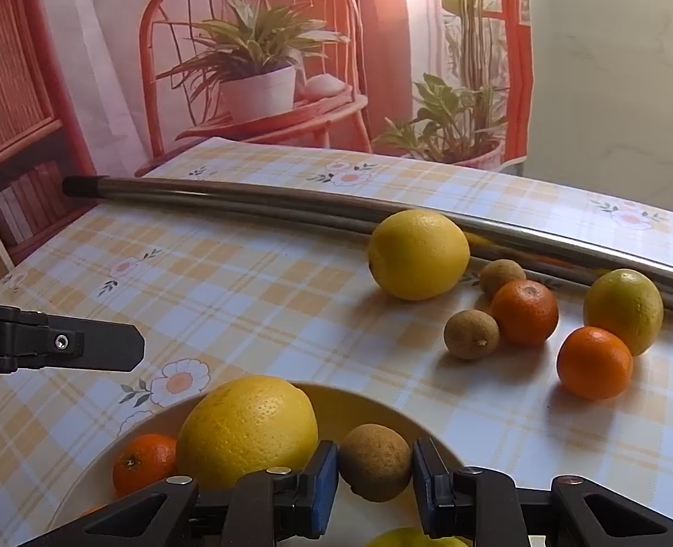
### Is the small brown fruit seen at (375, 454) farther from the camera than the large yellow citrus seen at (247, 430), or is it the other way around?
The farther one is the large yellow citrus.

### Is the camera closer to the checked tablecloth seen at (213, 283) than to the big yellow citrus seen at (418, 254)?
No.

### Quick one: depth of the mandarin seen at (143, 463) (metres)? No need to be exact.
Estimated at 0.17 metres.

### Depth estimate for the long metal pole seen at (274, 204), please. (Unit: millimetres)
Its depth is about 380 millimetres.

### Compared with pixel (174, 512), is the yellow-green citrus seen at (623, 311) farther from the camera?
Yes.

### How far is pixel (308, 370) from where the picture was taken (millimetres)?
Pixel (308, 370) sits about 246 millimetres away.

